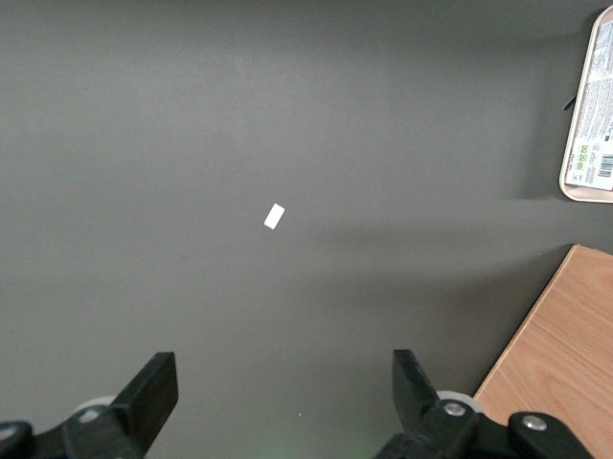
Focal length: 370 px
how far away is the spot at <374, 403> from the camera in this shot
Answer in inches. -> 26.0 inches.
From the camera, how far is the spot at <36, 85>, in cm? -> Approximately 51.0 centimetres.
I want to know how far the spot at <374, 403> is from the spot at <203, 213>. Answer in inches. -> Around 17.5 inches.
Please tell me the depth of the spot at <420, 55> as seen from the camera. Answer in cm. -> About 50.2 centimetres from the camera.
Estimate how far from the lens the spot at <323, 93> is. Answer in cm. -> The depth is 51.7 centimetres.
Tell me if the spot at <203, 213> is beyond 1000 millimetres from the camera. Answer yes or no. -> no
